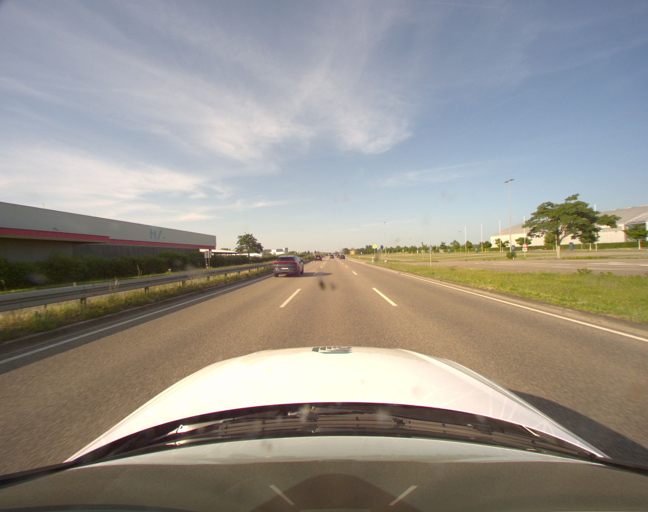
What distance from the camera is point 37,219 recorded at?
104 ft

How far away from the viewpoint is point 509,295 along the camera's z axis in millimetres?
8064

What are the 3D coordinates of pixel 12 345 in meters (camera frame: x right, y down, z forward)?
(-5.35, 1.51, 4.11)

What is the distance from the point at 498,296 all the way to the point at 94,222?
54.0 meters

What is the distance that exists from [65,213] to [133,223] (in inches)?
469

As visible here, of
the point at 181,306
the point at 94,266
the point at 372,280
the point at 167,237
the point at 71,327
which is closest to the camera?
the point at 71,327

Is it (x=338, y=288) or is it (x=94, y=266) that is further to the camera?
(x=94, y=266)

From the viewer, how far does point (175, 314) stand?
6554 millimetres

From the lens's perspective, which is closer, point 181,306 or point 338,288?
point 181,306

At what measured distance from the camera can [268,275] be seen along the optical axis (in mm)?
19617

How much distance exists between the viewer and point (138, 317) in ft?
20.5

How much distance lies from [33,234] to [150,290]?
34313 mm

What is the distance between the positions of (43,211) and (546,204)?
69475mm

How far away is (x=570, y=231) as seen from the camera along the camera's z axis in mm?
31747

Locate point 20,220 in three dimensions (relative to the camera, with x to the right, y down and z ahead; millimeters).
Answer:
(-38056, -4132, 29973)

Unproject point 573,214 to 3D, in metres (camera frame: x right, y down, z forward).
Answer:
(31.76, -5.14, 31.45)

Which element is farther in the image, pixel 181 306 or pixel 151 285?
pixel 151 285

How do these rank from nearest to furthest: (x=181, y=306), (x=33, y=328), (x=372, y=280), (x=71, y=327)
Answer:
(x=33, y=328) → (x=71, y=327) → (x=181, y=306) → (x=372, y=280)

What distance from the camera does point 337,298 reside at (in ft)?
27.7

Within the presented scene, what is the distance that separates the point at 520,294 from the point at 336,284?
7.59m

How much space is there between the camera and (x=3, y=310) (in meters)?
4.44

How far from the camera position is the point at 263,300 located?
8.31m

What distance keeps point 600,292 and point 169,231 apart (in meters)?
68.2
